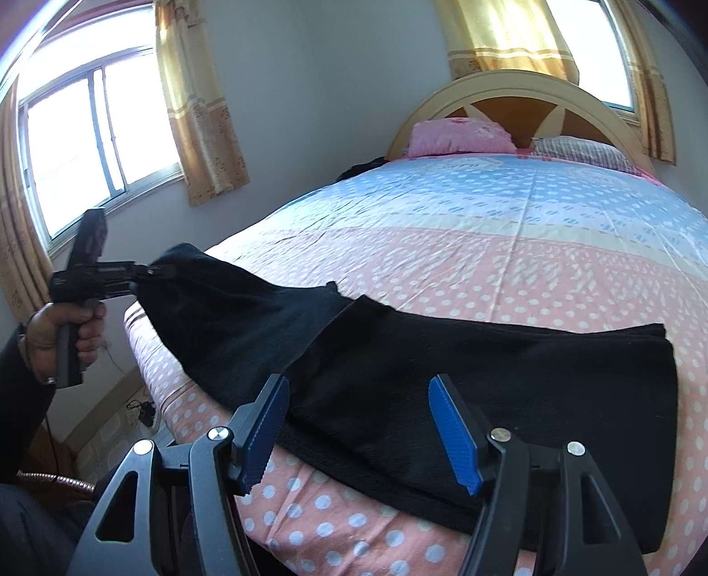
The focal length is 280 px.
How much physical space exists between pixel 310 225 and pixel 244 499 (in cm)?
56.6

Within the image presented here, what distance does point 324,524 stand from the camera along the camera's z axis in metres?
0.114

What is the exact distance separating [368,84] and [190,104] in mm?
1275

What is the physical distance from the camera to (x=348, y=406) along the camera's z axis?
0.568 feet

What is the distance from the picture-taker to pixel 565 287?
0.228m

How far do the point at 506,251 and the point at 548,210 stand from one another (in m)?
0.230

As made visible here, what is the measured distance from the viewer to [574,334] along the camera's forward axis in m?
0.154

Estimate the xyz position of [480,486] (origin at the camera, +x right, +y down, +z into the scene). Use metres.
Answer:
(0.033, 0.051, 0.053)

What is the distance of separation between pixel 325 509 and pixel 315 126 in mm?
2252

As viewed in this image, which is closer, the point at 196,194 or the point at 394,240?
the point at 394,240

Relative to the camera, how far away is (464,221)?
0.437m

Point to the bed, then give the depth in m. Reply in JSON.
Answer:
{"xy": [489, 248], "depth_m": 0.340}

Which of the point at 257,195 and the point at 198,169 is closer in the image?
the point at 198,169

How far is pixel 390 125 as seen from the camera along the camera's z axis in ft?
5.862

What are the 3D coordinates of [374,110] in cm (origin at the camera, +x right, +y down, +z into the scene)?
(14.9, -134.0, 177.4)

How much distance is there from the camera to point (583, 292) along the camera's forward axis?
0.212 metres

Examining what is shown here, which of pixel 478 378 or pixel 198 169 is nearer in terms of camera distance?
pixel 478 378

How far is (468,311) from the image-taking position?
9.58 inches
